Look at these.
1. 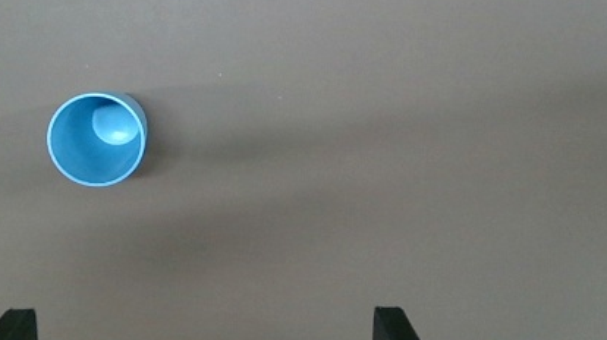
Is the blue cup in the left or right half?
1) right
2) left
2
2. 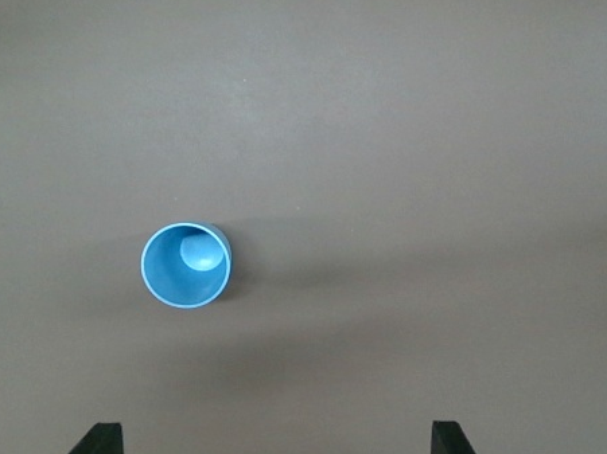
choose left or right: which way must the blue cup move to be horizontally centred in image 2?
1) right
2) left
1
